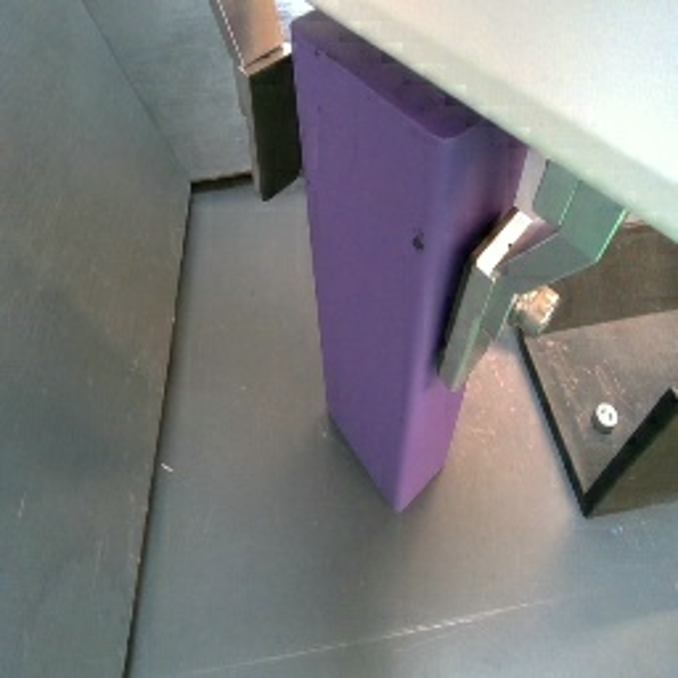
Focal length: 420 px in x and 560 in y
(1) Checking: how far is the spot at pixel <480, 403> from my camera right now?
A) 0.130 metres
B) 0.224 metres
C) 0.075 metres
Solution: B) 0.224 metres
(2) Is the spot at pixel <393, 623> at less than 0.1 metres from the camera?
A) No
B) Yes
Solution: A) No
